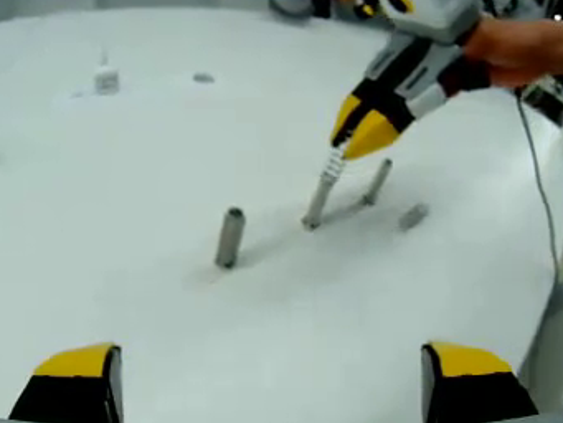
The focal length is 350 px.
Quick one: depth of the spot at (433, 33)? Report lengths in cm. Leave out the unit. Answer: 23.2
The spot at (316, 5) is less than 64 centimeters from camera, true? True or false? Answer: False
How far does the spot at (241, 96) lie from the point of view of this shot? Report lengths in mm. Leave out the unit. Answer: 520
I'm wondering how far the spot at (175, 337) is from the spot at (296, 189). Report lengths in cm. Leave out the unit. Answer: 21.2
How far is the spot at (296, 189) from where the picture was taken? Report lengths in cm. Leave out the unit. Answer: 37.9
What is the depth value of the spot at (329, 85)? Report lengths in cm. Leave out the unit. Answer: 66.1
